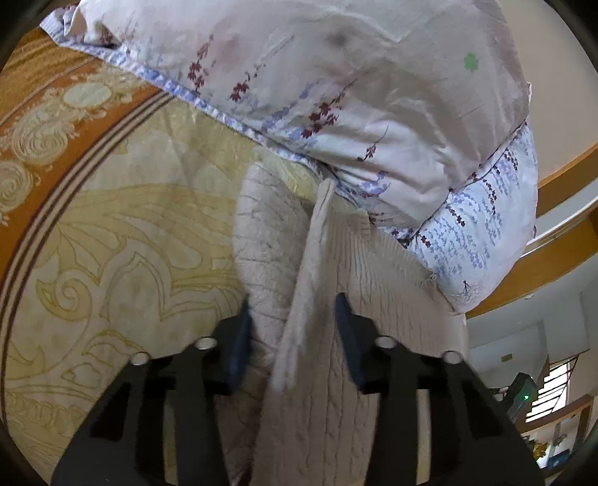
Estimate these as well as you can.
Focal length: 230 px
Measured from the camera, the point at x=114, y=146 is 97 mm away.
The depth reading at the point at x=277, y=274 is 116 mm.
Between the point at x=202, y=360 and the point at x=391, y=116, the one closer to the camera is the point at x=202, y=360.
